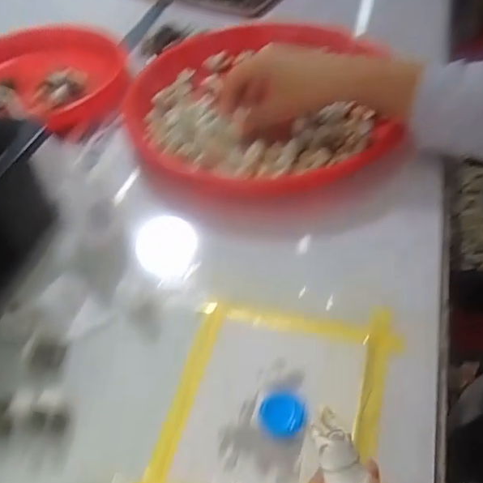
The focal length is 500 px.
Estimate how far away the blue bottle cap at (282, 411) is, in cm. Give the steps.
Edge pixels: (257, 414), (307, 414)
True span ≈ 3.3 cm
Span in the image = 307 − 257 = 50 px
Distance from the camera = focal length × true span ÷ span in the image = 500 × 3.3 ÷ 50 = 33.0 cm
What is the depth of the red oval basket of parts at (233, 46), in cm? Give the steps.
Edge pixels: (145, 166), (399, 124)
True span ≈ 27.3 cm
Span in the image = √((399 − 145)² + (166 − 124)²) = 257 px
Distance from the camera = focal length × true span ÷ span in the image = 500 × 27.3 ÷ 257 = 53.1 cm
